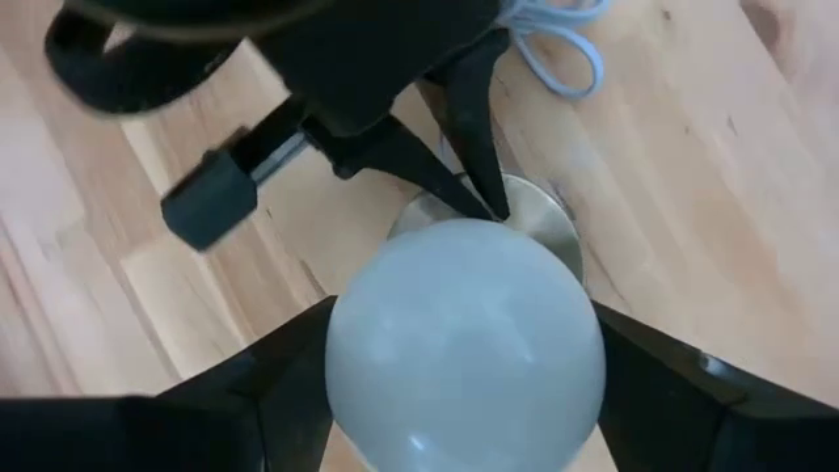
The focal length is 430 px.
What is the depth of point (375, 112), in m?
0.097
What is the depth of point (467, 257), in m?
0.083
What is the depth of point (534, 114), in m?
0.211
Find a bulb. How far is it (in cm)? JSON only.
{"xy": [467, 365], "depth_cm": 7.7}
